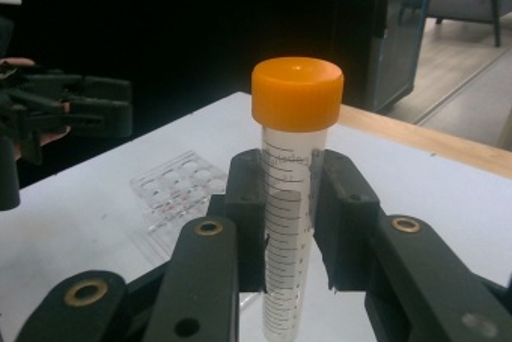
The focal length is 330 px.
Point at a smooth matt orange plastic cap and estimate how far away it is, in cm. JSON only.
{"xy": [297, 83], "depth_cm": 6.2}
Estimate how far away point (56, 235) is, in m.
0.383
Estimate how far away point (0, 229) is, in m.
0.397
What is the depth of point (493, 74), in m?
2.414
